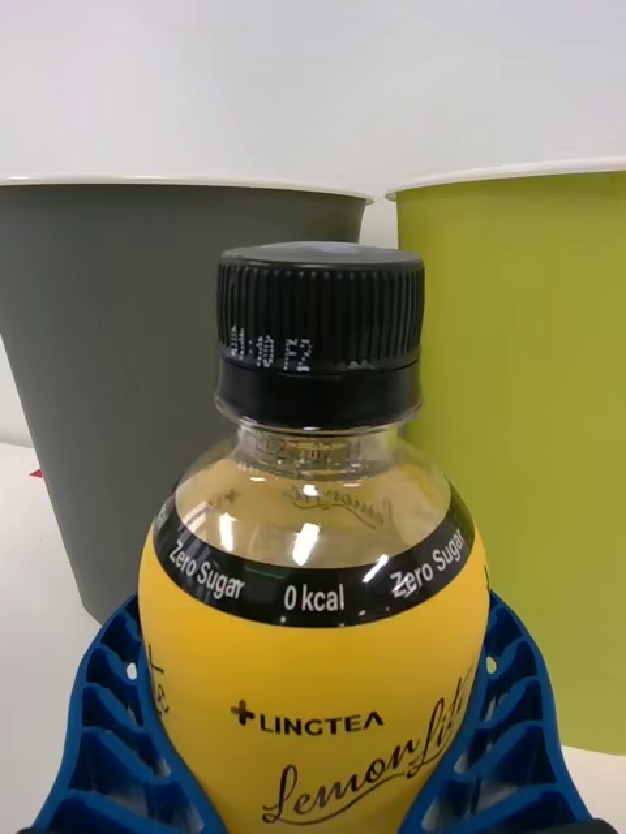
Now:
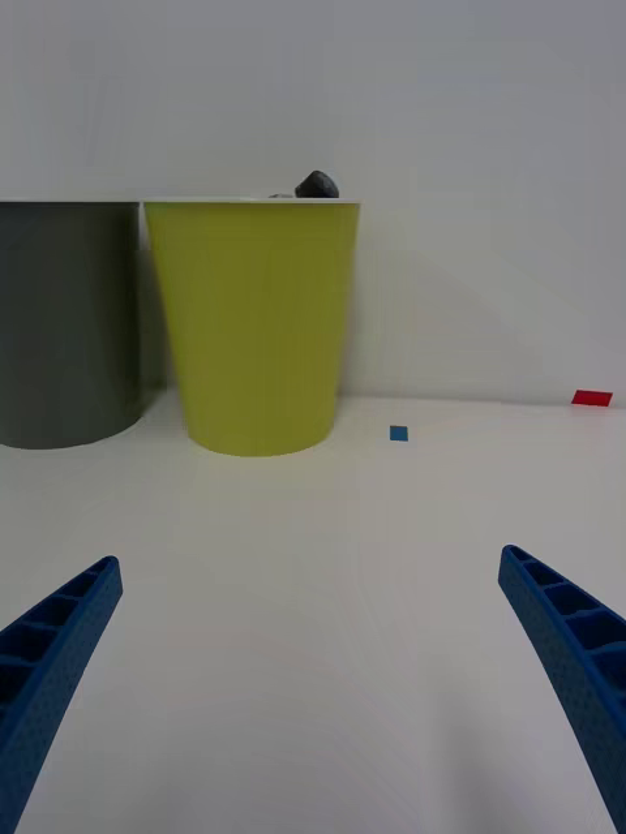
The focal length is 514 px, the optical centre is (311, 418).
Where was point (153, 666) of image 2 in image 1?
out of view
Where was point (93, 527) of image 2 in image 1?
out of view
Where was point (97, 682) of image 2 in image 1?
out of view
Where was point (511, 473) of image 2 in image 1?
out of view
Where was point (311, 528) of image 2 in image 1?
out of view
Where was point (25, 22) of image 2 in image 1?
out of view
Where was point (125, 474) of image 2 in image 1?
hidden
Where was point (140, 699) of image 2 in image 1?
out of view
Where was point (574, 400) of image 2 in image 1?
out of view
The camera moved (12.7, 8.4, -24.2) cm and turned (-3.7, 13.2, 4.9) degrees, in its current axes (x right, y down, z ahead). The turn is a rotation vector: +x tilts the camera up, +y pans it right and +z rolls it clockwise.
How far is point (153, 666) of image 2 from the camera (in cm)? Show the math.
Same point in image 1: out of view, so can't triangulate
Depth ≈ 27.3 cm
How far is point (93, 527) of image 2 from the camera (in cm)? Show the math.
Same point in image 1: out of view, so can't triangulate
Depth ≈ 38.8 cm
